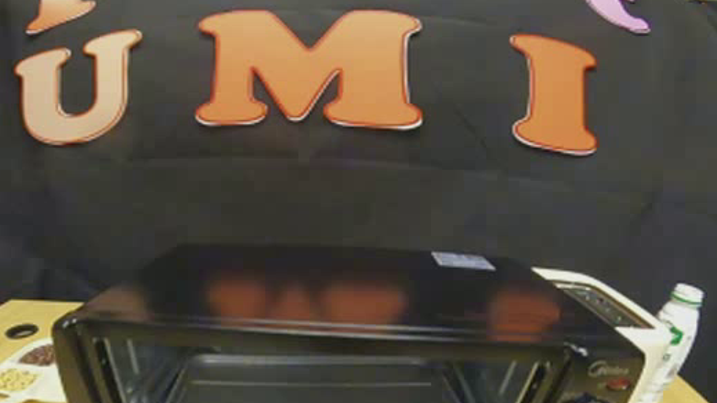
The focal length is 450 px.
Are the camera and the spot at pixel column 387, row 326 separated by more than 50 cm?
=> No.
